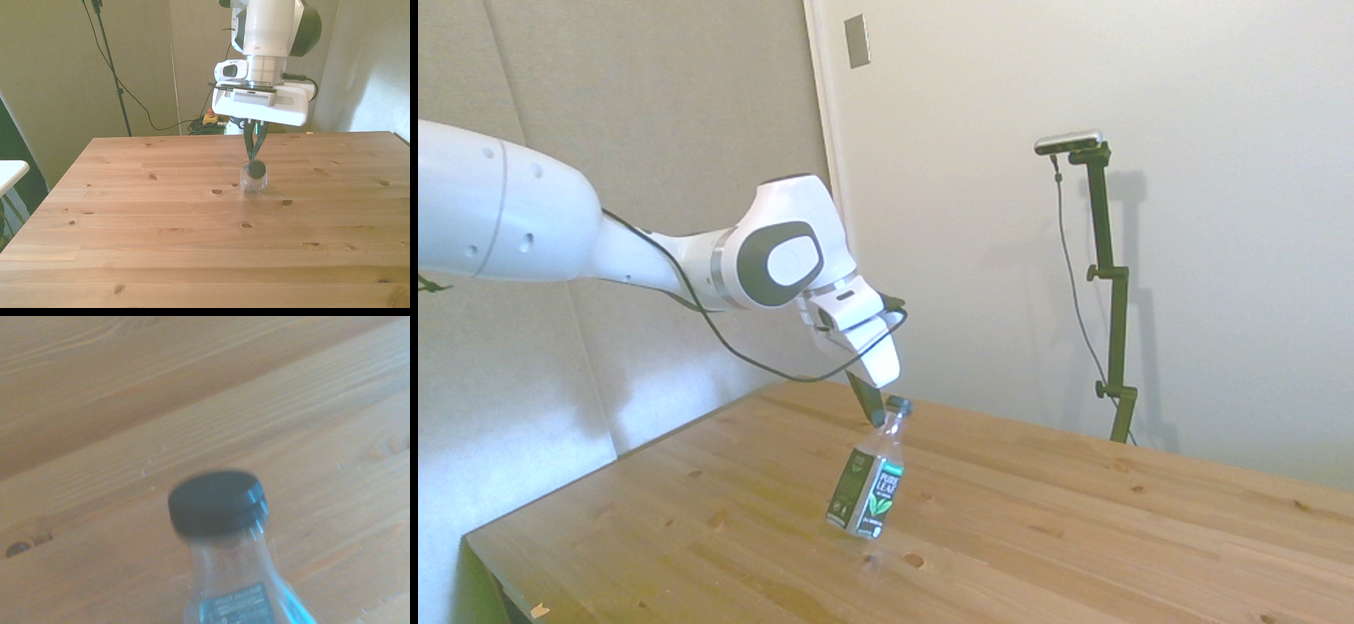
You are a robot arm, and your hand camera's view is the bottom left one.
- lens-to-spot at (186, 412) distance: 37.4 centimeters.
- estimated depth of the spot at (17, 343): 37.4 centimeters.
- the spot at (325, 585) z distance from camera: 30.9 centimeters.
